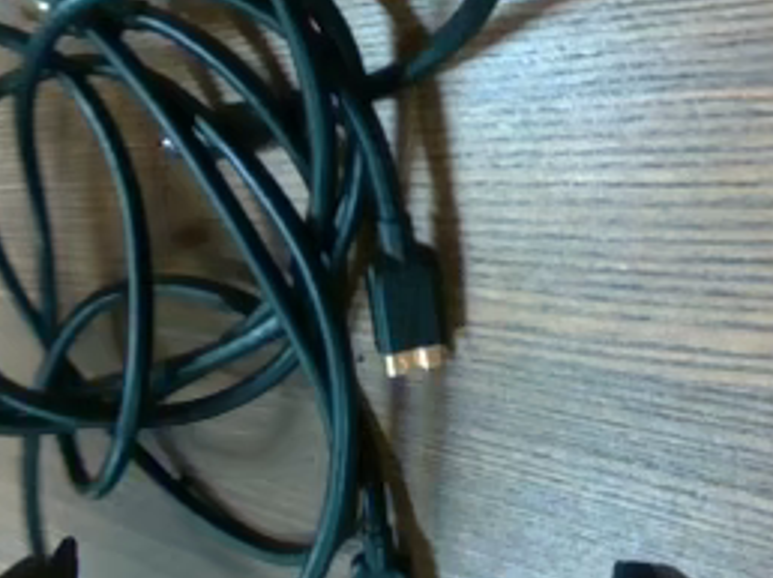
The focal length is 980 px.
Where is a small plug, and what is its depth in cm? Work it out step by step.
Location: (405, 280)
Edges: (401, 257), (415, 370)
Apparent size = sqrt((415 - 401)^2 + (370 - 257)^2) = 114 px
Real size ≈ 2.4 cm
Distance from the camera = focal length * real size / apparent size = 980 * 2.4 / 114 = 20.6 cm
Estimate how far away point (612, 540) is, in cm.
19.2
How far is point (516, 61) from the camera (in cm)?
18.0
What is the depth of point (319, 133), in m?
0.195
